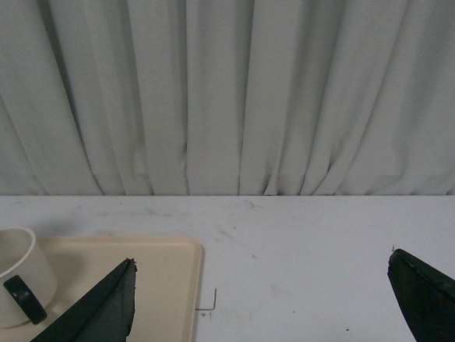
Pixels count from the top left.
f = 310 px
Estimate the left/right move needed to align the gripper with the mug.
Roughly 23.1 cm left.
How far ahead of the fingertips is the mug, measured along the gripper's pointing direction?
I'd say 15.9 cm.
For the tool to point directly at the mug, does it move up or down in the camera picture?
The answer is down.
